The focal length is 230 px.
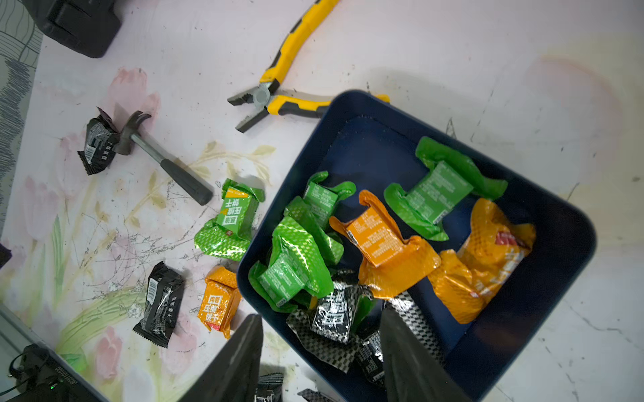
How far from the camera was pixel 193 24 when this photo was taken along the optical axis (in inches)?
11.55

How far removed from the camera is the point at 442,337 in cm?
19.4

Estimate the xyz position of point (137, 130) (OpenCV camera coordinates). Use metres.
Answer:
(-0.253, -0.088, 0.315)

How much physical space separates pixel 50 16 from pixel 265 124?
30.8cm

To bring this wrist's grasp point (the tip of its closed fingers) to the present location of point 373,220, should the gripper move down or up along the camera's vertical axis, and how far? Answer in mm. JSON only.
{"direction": "up", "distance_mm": 32}

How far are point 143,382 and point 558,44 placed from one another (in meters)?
0.56

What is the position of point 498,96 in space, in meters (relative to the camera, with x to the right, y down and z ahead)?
(0.153, -0.080, 0.192)

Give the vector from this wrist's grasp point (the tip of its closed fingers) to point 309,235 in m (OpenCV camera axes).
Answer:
(-0.008, -0.021, 0.095)

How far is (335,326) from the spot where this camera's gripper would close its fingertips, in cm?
10.0

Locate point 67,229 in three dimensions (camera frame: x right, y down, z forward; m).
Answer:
(-0.394, 0.047, 0.353)

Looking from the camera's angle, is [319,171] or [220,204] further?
[220,204]

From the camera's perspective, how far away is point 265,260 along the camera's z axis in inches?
8.77

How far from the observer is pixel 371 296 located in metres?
0.18

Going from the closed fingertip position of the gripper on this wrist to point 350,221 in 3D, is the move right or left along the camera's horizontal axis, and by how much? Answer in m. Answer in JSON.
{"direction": "right", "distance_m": 0.028}

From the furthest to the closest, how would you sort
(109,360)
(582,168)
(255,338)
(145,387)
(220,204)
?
1. (109,360)
2. (145,387)
3. (220,204)
4. (582,168)
5. (255,338)

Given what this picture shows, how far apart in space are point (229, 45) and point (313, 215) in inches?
8.94

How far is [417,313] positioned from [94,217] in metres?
0.45

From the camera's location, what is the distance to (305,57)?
245mm

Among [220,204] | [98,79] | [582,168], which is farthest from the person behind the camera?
[98,79]

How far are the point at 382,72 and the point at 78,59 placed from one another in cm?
47.7

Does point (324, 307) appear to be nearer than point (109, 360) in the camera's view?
Yes

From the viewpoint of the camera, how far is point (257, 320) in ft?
0.29

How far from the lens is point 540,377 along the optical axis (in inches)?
6.97

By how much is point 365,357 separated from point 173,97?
35.9 centimetres

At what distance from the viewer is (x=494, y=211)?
165 mm

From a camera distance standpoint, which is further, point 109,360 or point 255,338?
point 109,360

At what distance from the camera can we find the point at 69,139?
1.180 feet
